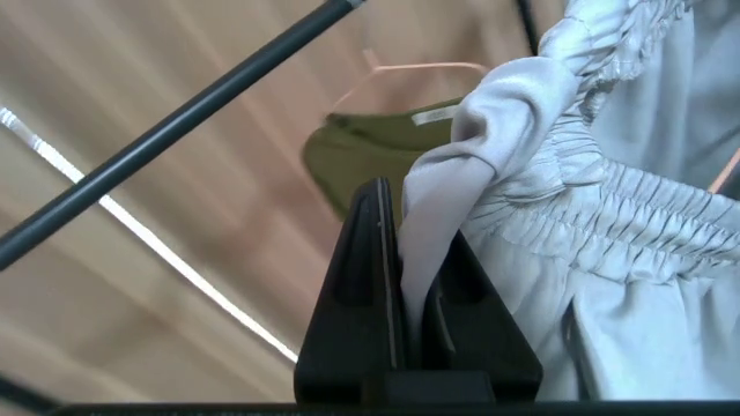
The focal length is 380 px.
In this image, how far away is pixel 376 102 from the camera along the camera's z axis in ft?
2.350

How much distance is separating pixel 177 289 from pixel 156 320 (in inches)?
2.87

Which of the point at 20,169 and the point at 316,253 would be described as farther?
the point at 316,253

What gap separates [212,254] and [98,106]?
288mm

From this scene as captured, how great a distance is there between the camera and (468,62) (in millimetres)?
786

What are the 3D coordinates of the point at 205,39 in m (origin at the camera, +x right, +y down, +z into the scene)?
(-0.241, -0.248, 0.546)

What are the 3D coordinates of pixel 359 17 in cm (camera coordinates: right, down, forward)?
(-1.6, -33.3, 65.1)

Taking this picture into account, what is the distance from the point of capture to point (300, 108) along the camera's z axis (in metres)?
0.655

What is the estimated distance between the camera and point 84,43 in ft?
1.574

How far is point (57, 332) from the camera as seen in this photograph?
1.892 ft

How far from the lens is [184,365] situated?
72.3 cm

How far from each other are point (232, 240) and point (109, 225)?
0.626 ft

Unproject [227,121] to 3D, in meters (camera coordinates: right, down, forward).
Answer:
(-0.229, -0.140, 0.606)

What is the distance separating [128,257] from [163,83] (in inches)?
11.17

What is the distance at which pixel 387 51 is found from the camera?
0.692 m

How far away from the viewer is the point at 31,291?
544 mm

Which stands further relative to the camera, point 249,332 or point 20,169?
point 249,332

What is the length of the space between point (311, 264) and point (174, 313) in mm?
267

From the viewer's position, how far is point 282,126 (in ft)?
2.145

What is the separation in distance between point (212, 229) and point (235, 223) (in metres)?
0.040
